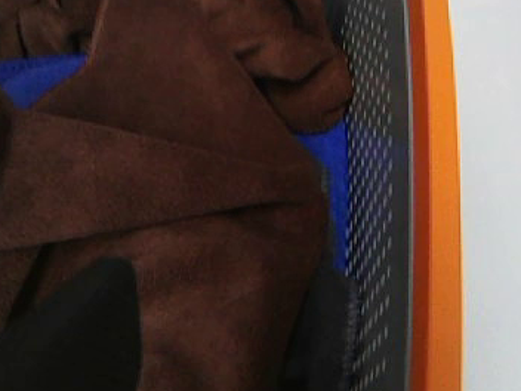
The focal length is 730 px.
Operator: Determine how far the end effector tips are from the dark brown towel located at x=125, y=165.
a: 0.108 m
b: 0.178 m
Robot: b
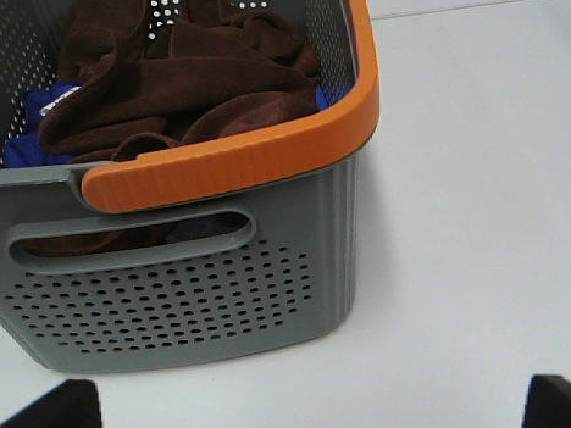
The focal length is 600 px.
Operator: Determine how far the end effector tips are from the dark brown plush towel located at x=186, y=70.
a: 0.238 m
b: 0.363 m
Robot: b
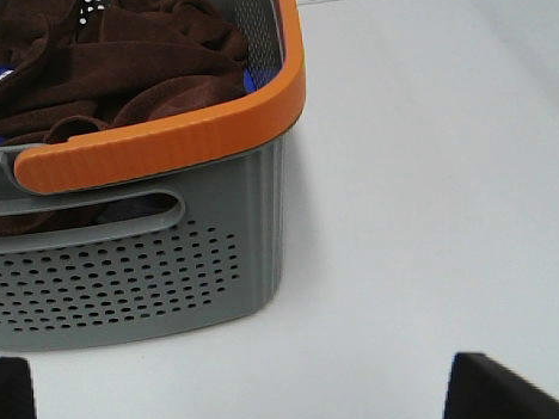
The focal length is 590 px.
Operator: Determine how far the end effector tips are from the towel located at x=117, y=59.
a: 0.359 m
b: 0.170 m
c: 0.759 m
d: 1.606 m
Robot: a
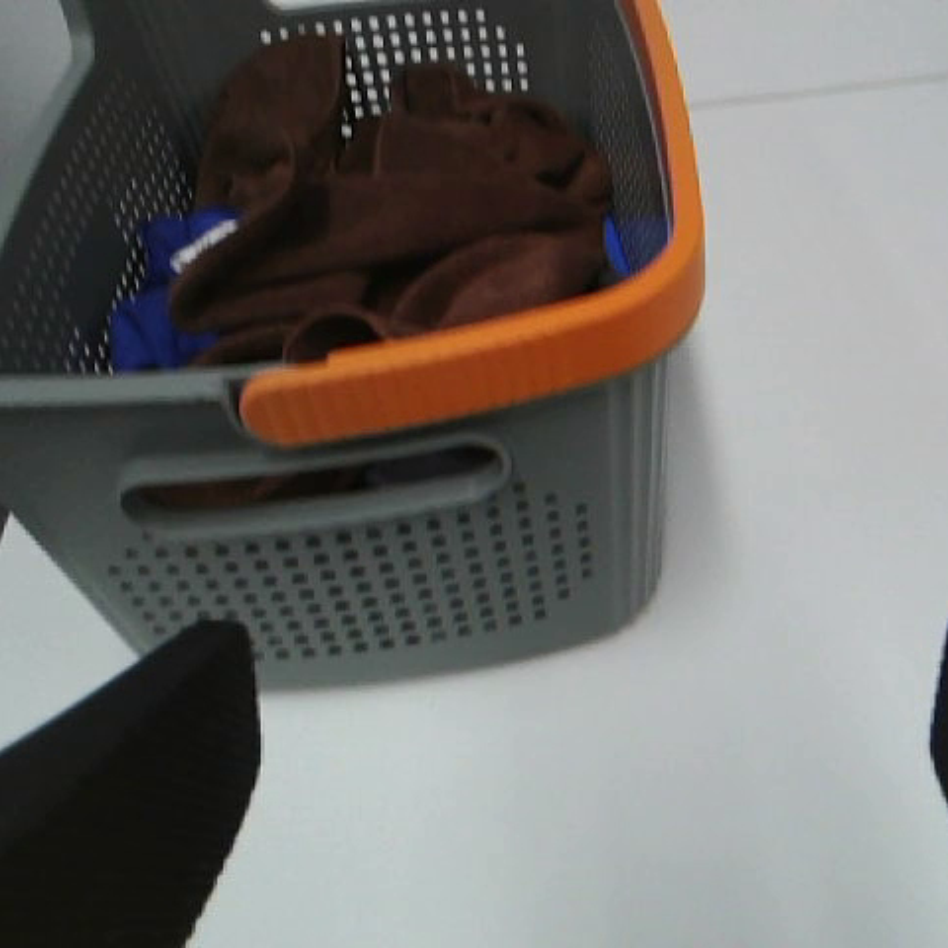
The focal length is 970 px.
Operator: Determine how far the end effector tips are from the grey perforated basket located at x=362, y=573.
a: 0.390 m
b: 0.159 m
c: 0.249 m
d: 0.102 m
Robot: c
